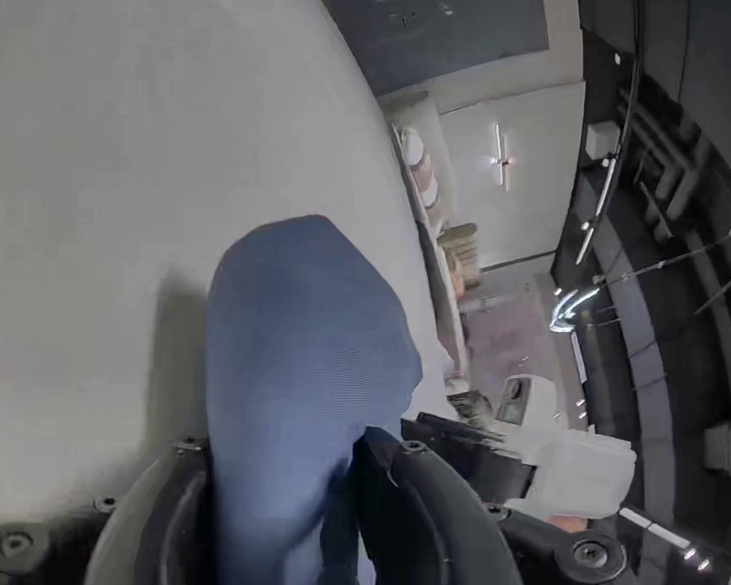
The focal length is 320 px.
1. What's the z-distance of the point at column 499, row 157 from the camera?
That's 355 cm.
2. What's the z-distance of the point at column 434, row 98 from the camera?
That's 283 cm.
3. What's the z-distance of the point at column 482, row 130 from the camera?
That's 320 cm.
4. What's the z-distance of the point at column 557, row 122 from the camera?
That's 306 cm.
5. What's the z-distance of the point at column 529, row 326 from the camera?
That's 663 cm.
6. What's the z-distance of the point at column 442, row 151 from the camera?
That's 324 cm.
